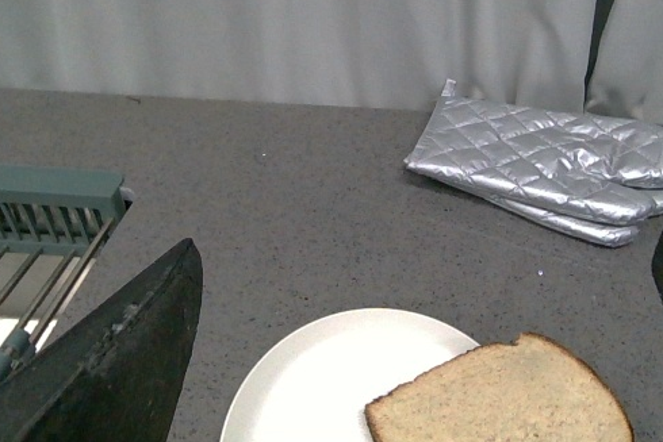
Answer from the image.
<question>How far left or right of the fingertips is the bread seen at (506, 415)?</question>
<answer>Right 7.1 cm.</answer>
<question>Moving forward 20 cm along where it's aimed, does the hand stay short of the bread seen at (506, 415)? (Y/N)</question>
<answer>N.</answer>
<question>Seen from my wrist camera, is the bread seen at (506, 415) above or below my line, and how far?</question>
<answer>Down 22.7 cm.</answer>
